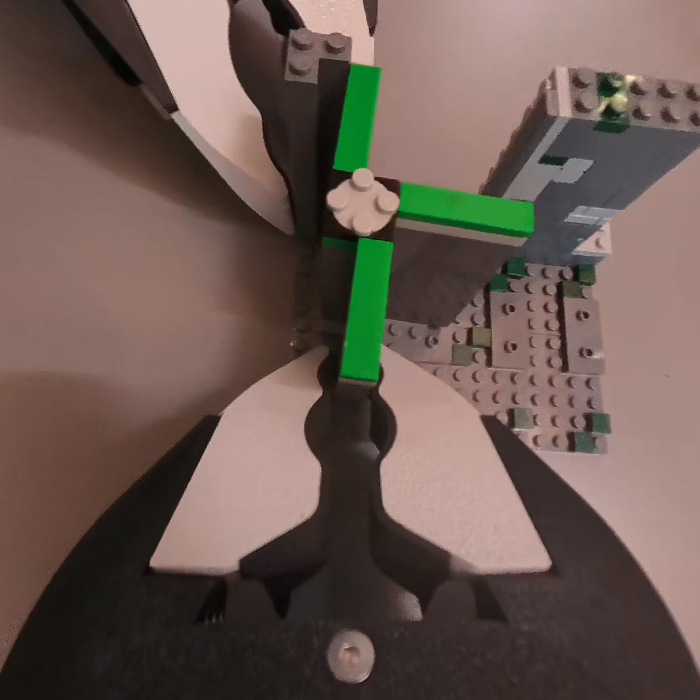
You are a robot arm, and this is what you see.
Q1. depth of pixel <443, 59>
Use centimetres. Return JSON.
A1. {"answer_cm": 21.1}

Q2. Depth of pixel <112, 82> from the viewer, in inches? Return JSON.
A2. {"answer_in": 7.3}

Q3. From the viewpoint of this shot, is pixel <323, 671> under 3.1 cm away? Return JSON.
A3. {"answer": false}

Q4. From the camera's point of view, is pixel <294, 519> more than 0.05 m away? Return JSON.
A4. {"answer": true}

